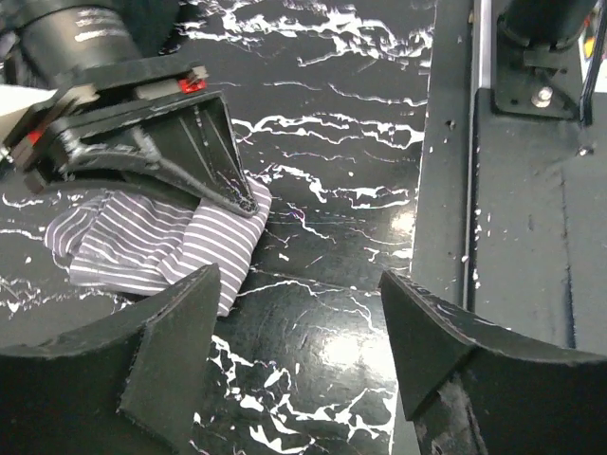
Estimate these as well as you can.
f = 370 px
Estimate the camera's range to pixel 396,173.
Estimated at 0.292 meters.
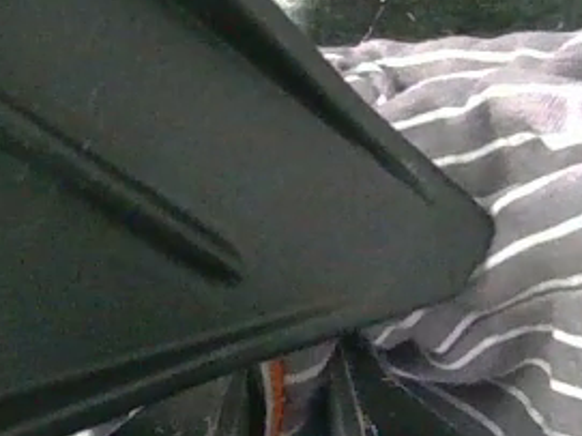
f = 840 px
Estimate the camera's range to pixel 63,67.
Estimated at 0.075 meters.
